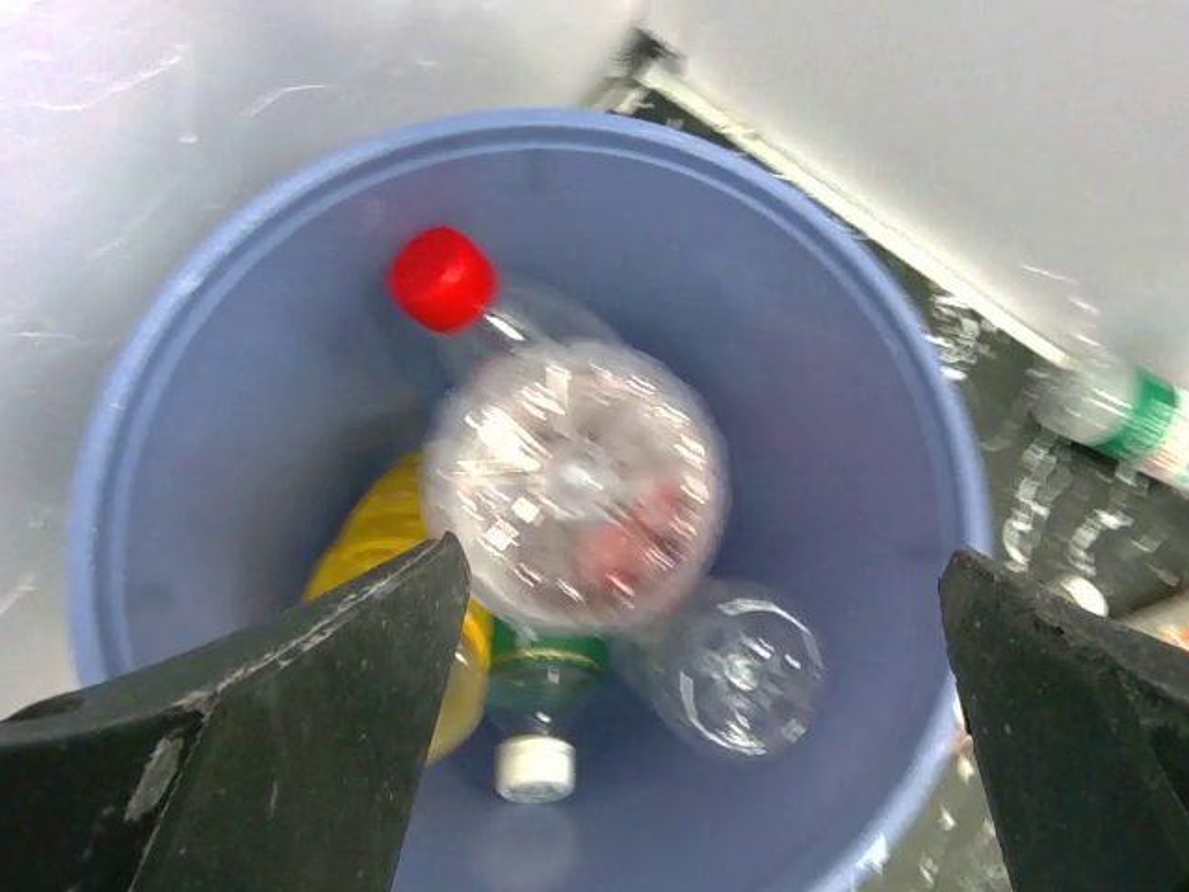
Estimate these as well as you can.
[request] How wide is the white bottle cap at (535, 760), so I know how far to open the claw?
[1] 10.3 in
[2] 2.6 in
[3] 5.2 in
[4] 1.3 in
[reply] 4
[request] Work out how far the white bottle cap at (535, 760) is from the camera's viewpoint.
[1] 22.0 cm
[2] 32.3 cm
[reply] 2
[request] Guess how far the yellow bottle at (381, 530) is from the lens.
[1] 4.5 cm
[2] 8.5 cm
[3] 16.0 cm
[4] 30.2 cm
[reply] 4
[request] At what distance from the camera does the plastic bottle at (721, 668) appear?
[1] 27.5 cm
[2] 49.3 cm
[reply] 1
